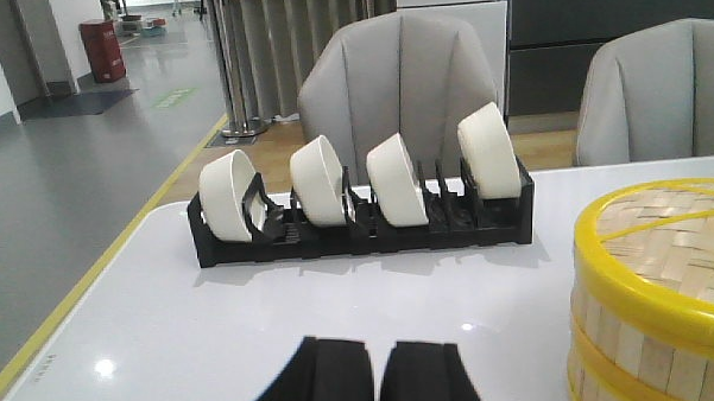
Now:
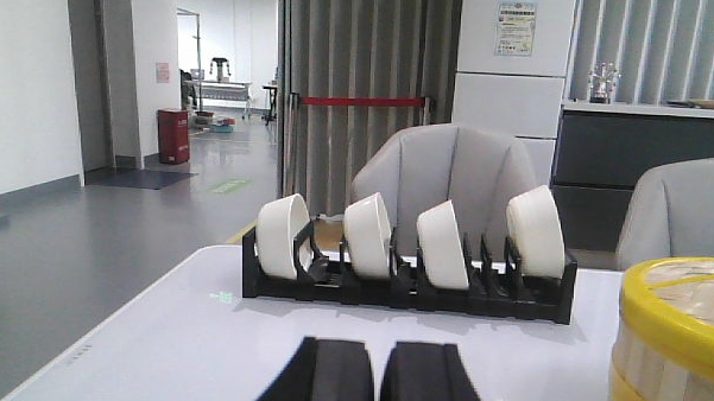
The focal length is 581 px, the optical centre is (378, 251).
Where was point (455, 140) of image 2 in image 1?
[400, 32]
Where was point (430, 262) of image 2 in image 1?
[386, 204]
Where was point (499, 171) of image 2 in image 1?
[450, 61]
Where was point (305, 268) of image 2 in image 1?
[260, 227]
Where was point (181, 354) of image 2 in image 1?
[147, 349]
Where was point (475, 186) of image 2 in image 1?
[427, 81]
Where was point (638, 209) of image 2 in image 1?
[594, 93]
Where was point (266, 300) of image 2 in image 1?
[226, 268]
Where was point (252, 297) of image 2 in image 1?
[210, 266]
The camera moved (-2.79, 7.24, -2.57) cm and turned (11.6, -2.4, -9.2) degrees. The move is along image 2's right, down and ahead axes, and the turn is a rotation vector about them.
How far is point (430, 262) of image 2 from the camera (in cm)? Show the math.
Same point in image 1: (386, 204)
Lens distortion: small
With the camera's turn undone = (386, 204) rotated by (-11.6, 2.4, 9.2) degrees = (408, 325)
Shift in y = 325 - 262 = 63 px
Pixels from centre = 325 - 251 = 74 px
Depth = (focal length * move down - pixels from centre * move ahead) / shift = (581 * 7.24 - 74 * (-2.57)) / 63 = (4206.44 - (-190.18)) / 63 = 4396.62 / 63 = 69.8 cm
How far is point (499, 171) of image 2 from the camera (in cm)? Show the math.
Same point in image 1: (450, 61)
Lens distortion: small
With the camera's turn undone = (450, 61) rotated by (-11.6, 2.4, 9.2) degrees = (491, 199)
Shift in y = 199 - 171 = 28 px
Pixels from centre = 199 - 251 = -52 px
Depth = (focal length * move down - pixels from centre * move ahead) / shift = (581 * 7.24 - (-52) * (-2.57)) / 28 = (4206.44 - 133.64) / 28 = 4072.8 / 28 = 145.5 cm
